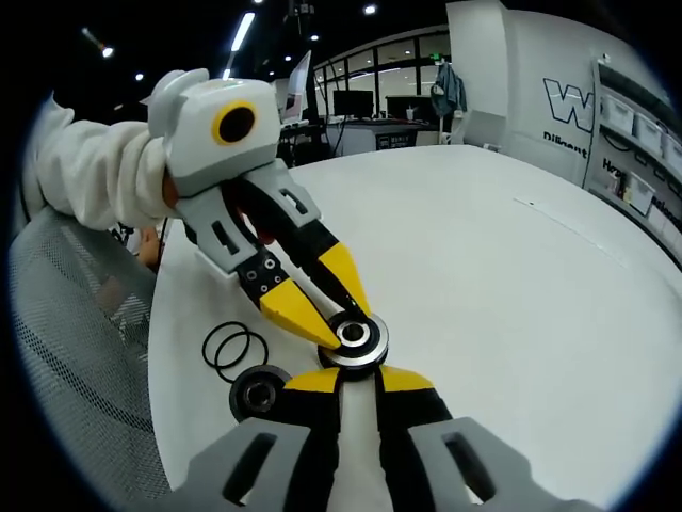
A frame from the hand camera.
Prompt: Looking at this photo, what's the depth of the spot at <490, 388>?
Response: 10.2 cm

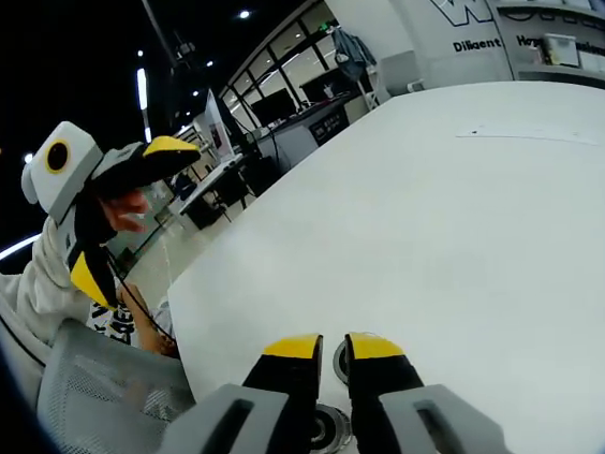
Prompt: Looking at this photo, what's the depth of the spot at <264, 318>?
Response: 24.2 cm

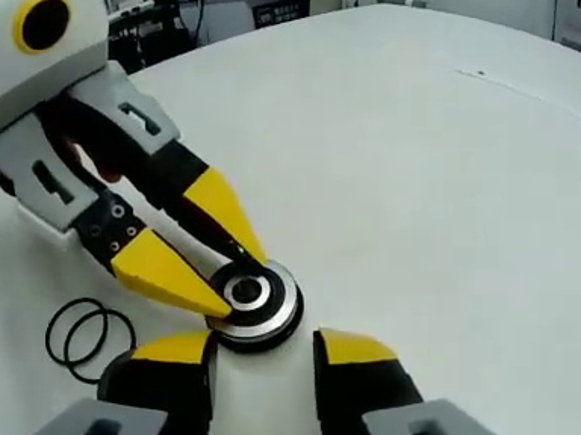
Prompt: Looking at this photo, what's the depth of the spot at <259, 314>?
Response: 12.4 cm

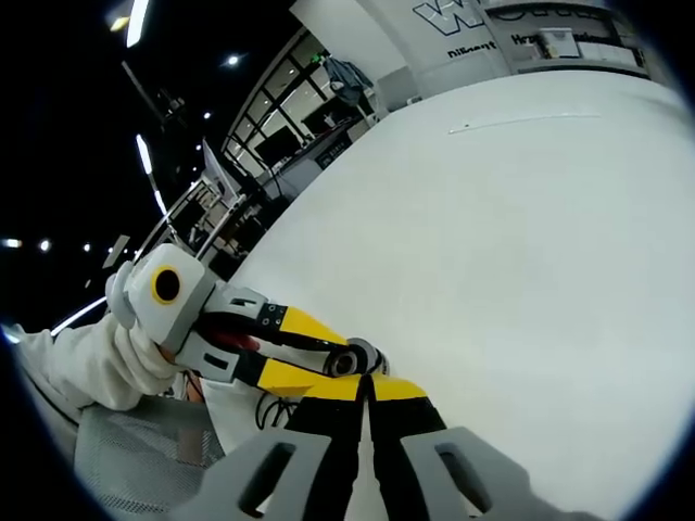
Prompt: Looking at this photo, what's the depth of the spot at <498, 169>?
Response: 20.1 cm

